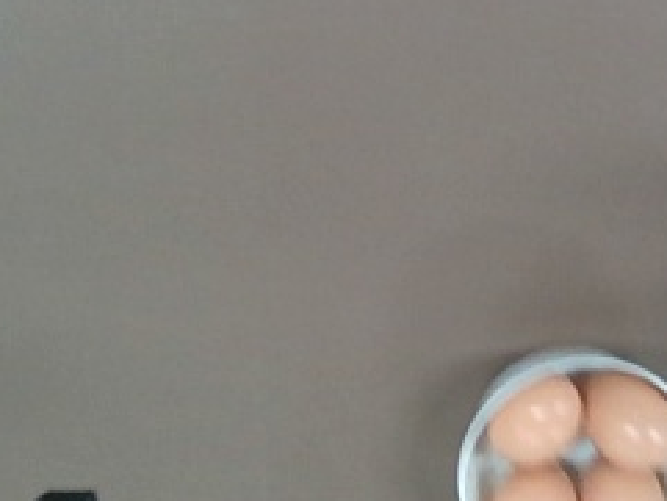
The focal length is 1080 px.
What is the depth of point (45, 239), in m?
0.50
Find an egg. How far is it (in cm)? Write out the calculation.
Location: (632, 419)
Opposite edges: (632, 375), (632, 466)
Size in the image = 466 - 375 = 91 px
True size ≈ 4.1 cm
Distance = focal length × true size / size in the image = 1080 × 4.1 / 91 = 48.7 cm
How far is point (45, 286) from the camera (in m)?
0.51
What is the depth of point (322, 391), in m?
0.53
